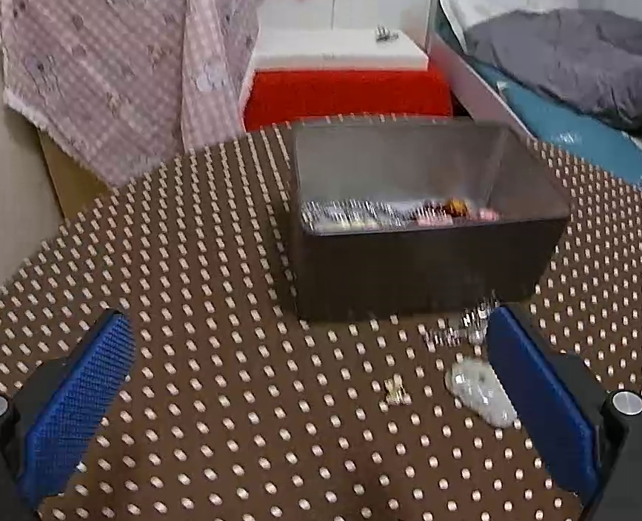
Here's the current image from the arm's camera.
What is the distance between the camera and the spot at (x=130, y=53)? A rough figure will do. 79 cm.
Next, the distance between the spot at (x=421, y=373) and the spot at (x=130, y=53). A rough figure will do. 85 cm.
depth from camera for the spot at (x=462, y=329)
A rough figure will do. 24 cm.
